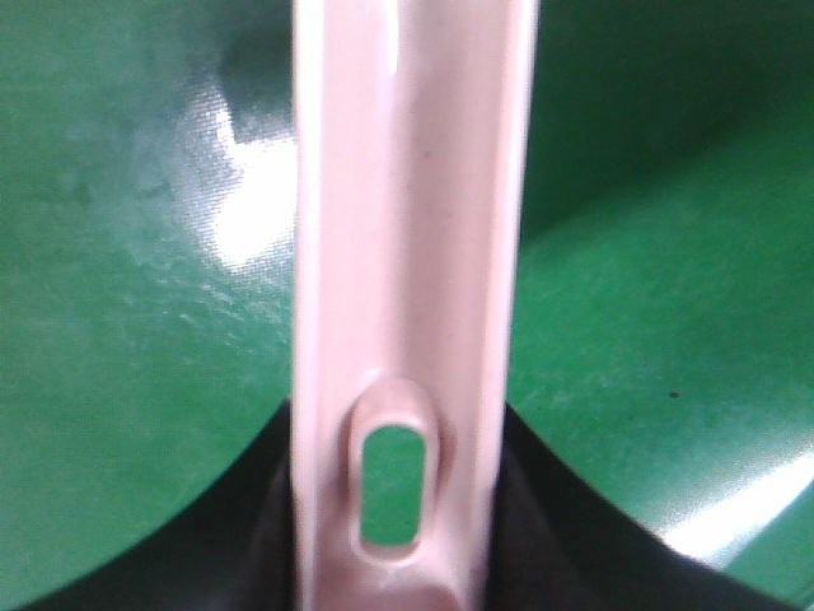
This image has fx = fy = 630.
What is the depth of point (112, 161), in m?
0.168
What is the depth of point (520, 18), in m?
0.091
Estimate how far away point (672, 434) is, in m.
0.201
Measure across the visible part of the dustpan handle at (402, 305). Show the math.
Physical size: about 3.2 cm
Opposite edges: (295, 304), (510, 306)
Size in the image = sqrt((510 - 295)^2 + (306 - 304)^2) = 215 px
